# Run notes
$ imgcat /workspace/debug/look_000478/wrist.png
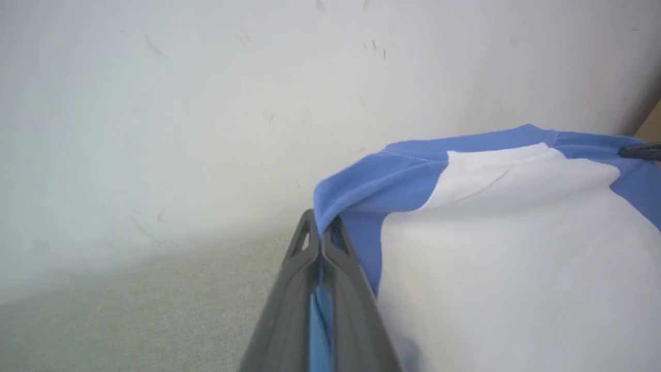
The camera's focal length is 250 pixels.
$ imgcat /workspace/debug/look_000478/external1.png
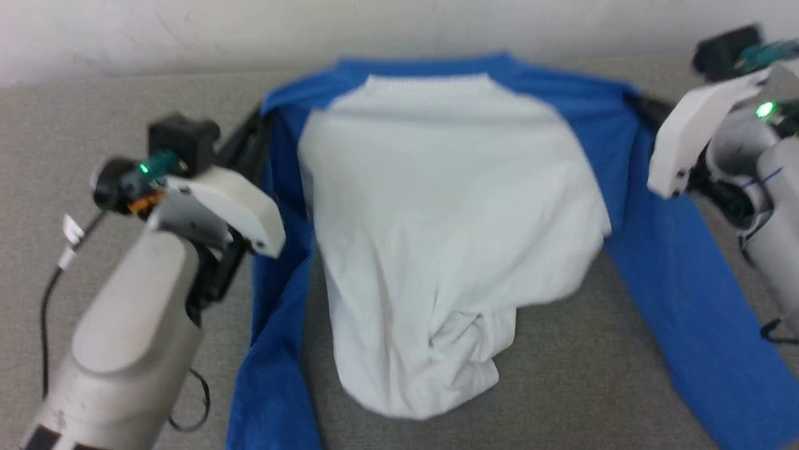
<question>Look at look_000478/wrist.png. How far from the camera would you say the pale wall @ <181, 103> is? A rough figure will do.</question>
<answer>323 millimetres</answer>
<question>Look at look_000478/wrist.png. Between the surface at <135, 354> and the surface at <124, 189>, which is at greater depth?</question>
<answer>the surface at <124, 189></answer>
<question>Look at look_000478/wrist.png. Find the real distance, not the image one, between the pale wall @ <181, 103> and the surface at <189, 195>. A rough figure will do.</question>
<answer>149 millimetres</answer>
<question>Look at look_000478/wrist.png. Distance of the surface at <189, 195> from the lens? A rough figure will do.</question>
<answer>401 millimetres</answer>
